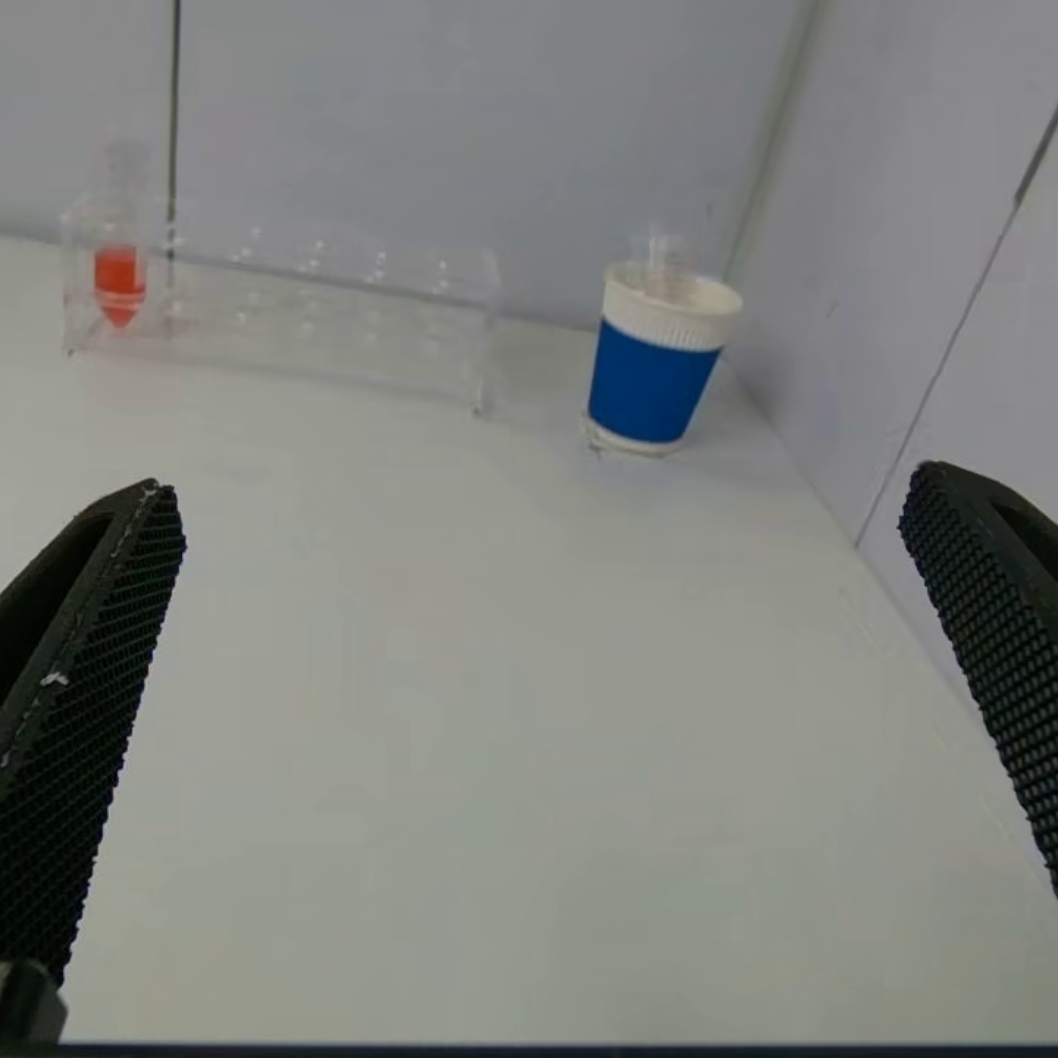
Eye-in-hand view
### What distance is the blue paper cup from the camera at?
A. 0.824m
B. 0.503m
B.

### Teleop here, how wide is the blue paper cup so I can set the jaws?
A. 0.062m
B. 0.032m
A.

